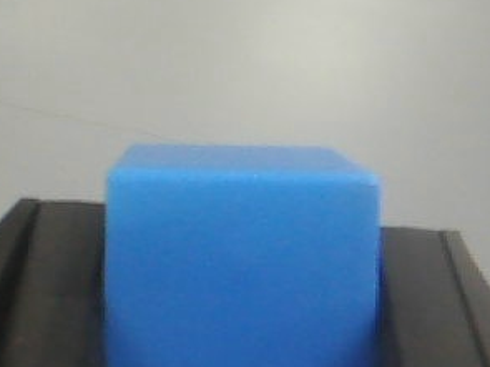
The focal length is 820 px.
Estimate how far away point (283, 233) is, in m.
0.11
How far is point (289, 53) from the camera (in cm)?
171.8
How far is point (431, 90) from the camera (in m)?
1.70
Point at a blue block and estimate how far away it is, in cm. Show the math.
Location: (243, 263)
Edge pixels: (107, 296), (377, 296)
Apparent size = 377 - 107 = 270 px
Physical size ≈ 3.9 cm
Depth = focal length × physical size / apparent size = 820 × 3.9 / 270 = 11.8 cm
